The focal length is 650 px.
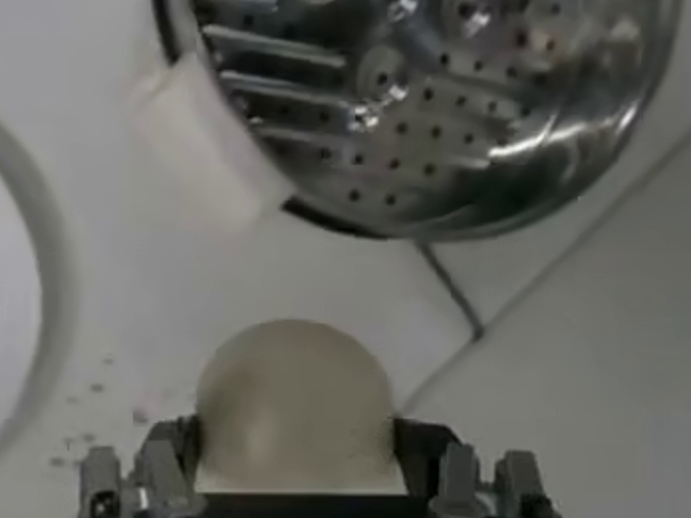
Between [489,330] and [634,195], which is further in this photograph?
[634,195]

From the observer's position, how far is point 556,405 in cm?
58.2

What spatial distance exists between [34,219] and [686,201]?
1.919 feet

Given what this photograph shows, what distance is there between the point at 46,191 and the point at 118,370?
14.8cm

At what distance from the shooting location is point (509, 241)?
2.097 ft

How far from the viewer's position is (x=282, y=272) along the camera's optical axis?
0.55 meters

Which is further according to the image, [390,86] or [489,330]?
[489,330]

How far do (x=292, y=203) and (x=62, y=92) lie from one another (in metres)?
0.23

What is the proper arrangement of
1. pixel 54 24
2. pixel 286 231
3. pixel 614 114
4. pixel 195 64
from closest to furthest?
pixel 195 64, pixel 614 114, pixel 54 24, pixel 286 231

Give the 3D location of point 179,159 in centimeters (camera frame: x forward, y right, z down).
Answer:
(31.8, -8.3, -4.9)

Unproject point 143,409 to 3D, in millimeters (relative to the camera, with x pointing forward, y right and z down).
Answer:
(505, -163, 122)

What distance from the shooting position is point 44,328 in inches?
18.48

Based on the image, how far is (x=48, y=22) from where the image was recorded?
0.46 metres

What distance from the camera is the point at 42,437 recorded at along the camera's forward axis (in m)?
0.47

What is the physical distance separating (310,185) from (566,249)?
361mm

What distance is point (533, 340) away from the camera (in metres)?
0.64

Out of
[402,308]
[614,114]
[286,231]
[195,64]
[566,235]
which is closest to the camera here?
[195,64]

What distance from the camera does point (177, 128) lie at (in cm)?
31.3

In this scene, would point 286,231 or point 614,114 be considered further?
point 286,231

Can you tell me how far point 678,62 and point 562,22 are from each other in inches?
12.59

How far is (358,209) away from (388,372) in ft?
0.76

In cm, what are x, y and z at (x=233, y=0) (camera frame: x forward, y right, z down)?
(36.7, -6.4, -14.6)

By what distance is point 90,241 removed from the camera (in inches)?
18.89
